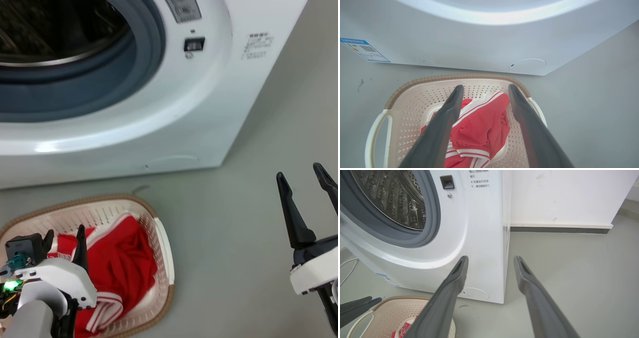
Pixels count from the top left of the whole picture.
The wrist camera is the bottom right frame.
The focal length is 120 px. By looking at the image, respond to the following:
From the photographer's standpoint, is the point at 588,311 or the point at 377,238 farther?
the point at 588,311

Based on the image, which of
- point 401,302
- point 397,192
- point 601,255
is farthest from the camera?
point 601,255

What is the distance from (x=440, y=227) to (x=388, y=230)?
0.758 ft

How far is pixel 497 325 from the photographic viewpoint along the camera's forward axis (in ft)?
1.48

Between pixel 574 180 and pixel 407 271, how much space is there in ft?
3.08

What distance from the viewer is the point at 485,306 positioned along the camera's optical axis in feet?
1.67

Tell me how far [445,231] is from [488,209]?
0.453 ft

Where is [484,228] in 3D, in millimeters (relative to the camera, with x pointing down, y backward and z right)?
(-50, -235, -7)

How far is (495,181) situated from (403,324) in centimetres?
63.8

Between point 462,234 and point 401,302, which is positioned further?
point 401,302

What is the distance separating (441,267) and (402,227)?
0.735 ft

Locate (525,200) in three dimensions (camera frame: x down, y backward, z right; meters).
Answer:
(-0.340, -0.743, 0.238)

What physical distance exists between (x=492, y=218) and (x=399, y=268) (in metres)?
0.42

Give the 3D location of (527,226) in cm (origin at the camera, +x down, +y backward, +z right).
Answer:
(-19.6, -85.7, 29.3)

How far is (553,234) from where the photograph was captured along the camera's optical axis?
2.724ft

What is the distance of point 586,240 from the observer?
743 mm

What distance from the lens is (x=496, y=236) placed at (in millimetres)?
244

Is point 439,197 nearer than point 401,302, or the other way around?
point 439,197

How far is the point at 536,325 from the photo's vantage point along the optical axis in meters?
0.06

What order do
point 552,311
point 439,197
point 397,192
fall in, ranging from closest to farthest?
point 552,311 < point 439,197 < point 397,192

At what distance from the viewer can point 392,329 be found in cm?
43.8

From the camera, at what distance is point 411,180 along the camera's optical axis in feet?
1.99

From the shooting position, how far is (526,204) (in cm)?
75.8
